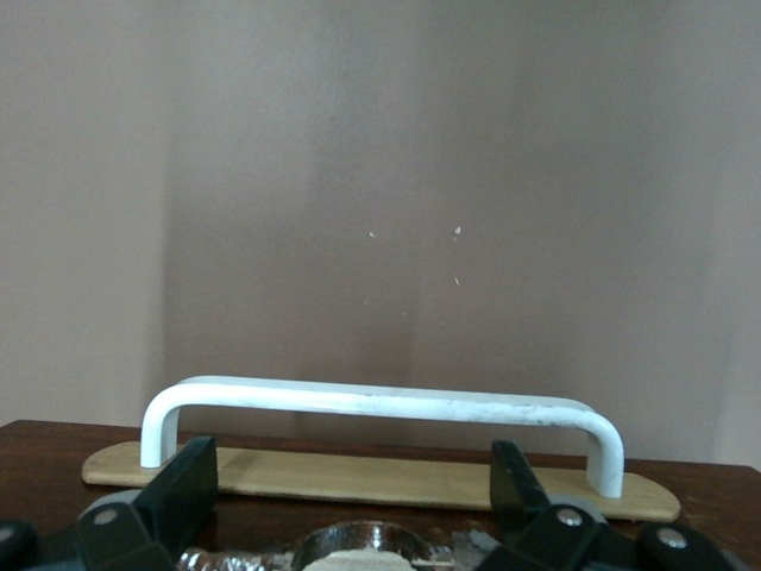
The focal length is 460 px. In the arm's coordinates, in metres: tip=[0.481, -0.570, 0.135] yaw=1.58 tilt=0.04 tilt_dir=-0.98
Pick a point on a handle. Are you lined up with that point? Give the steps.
Handle: at (381, 402)
Spot straight below the gripper: (375, 360)
Error right in the image ≈ 0.009 m
Error up in the image ≈ 0.021 m, after correcting for the viewing angle (in raw pixels, the point is below the landing spot)
Image right, in the arm's axes = (cos(yaw), sin(yaw)) = (cos(1.58), sin(1.58)) = (-0.009, 1.000)
Image up, in the arm's axes = (-sin(yaw), cos(yaw)) = (-1.000, -0.009)
Move = error right × image right + error up × image up = 0.009 × (-0.009, 1.000) + 0.021 × (-1.000, -0.009) = (-0.021, 0.009) m
Target = tip + move = (0.481, -0.570) + (-0.021, 0.009) = (0.460, -0.561) m
Distance to move = √((-0.021)² + 0.009²) = 0.023 m
Lined up (within 0.02 m)? 0.023 ≥ 0.02, so no
